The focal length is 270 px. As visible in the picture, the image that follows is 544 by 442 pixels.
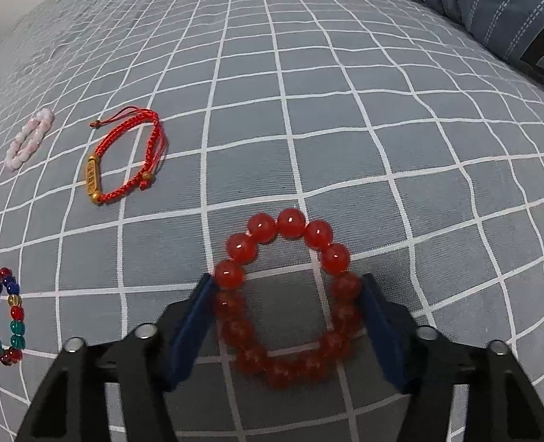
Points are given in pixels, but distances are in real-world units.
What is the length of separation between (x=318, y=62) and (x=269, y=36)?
2.71 inches

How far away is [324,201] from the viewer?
5.09 inches

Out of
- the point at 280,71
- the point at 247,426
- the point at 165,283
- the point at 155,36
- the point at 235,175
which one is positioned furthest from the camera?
the point at 155,36

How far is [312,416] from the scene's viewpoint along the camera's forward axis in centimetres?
9.2

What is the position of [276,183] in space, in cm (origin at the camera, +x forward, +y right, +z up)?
(13.5, 0.2, 1.9)

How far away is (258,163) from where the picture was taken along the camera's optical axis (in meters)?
0.141

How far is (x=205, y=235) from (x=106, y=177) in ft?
0.269

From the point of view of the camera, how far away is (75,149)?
16.0 cm

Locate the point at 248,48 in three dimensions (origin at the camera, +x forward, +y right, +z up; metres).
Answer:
(0.200, -0.023, 0.153)

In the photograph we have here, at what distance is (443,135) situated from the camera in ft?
0.456

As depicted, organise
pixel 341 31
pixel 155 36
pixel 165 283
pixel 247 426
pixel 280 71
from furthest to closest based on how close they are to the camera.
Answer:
1. pixel 155 36
2. pixel 341 31
3. pixel 280 71
4. pixel 165 283
5. pixel 247 426

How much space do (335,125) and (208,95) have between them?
3.61 inches

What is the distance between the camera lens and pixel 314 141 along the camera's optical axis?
14.5cm

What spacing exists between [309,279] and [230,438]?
0.084 m

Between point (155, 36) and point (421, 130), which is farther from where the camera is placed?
point (155, 36)

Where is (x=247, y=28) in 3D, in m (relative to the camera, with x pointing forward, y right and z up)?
(0.224, -0.029, 0.200)

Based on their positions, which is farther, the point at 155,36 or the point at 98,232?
the point at 155,36

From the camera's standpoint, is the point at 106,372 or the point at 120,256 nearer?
the point at 106,372

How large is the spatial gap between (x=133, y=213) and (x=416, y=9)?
0.465 meters

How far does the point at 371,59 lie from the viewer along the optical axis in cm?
18.3

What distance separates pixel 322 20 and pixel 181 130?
0.208 metres

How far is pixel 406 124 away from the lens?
0.145 meters

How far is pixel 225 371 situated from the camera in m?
0.102
